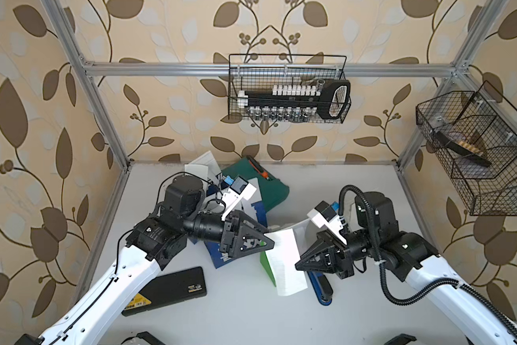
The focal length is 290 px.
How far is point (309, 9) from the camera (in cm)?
81.5
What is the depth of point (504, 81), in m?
0.78
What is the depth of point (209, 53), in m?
0.91
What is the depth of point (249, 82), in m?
0.95
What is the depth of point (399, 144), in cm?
117.9
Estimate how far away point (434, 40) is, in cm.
87.6
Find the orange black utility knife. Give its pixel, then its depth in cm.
(251, 160), 110.2 cm
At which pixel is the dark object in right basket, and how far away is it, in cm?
(476, 158), 78.1 cm
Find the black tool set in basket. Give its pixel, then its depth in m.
(330, 98), 0.849 m
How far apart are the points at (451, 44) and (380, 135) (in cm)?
36.4
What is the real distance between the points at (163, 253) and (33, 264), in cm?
49.1
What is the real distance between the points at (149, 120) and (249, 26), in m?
0.51
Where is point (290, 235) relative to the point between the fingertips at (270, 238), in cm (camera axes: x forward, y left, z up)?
-0.1, -4.1, 0.7
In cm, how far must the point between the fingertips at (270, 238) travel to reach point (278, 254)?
4.2
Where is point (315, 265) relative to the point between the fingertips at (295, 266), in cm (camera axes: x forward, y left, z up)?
0.9, -4.3, 0.0
